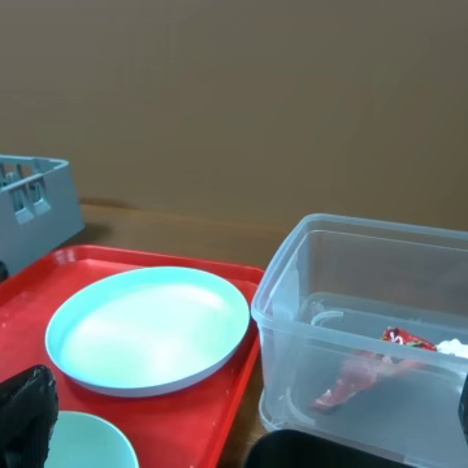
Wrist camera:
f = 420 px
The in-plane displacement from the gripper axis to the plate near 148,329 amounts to 107 mm to the left and 180 mm down.
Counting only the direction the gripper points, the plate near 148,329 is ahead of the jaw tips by 255 mm.
